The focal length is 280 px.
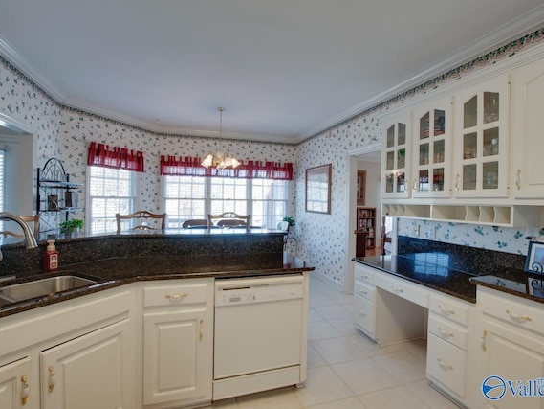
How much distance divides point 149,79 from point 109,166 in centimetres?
176

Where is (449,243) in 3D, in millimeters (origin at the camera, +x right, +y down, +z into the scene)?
(1648, 364, 2639)

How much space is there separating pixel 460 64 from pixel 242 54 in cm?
194

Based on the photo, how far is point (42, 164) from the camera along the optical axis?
10.8 ft

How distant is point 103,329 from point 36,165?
8.57ft

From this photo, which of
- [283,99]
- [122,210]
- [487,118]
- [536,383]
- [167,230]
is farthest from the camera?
[122,210]

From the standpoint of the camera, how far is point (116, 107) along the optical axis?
160 inches

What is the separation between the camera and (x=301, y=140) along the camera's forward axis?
5699 millimetres

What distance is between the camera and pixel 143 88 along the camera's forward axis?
3.35 metres

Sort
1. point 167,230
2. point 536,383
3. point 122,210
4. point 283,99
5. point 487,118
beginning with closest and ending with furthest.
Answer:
point 536,383
point 487,118
point 167,230
point 283,99
point 122,210

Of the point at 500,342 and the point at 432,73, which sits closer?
the point at 500,342

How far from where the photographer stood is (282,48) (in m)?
2.43

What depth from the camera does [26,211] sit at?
120 inches

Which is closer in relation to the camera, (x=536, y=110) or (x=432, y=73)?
(x=536, y=110)

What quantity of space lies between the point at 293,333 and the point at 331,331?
115 cm

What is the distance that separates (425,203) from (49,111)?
4318 mm

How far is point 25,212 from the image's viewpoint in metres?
3.05

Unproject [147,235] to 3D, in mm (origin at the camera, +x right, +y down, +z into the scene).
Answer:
(-980, 241, 2215)

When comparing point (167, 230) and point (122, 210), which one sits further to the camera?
point (122, 210)

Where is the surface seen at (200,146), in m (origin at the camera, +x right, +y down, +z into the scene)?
(-1.36, -1.10, 5.34)

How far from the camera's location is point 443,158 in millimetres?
2328

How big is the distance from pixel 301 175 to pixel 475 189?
3756 millimetres

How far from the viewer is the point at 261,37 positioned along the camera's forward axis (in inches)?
89.8
